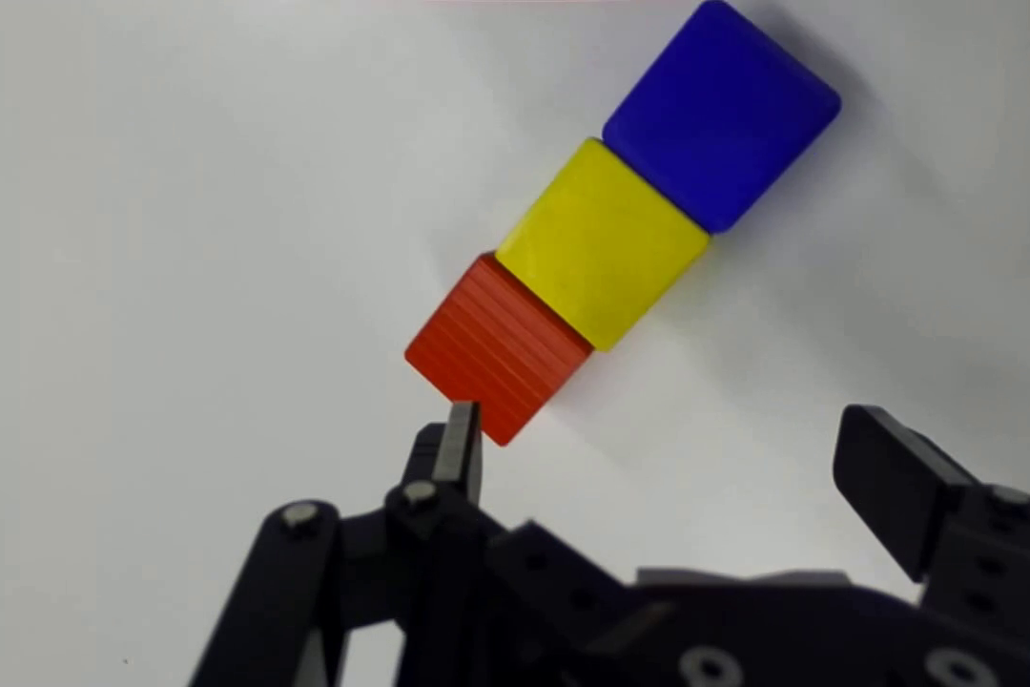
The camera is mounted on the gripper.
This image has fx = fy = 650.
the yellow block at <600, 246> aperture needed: 0.048 metres.
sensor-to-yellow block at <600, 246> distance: 0.203 metres.
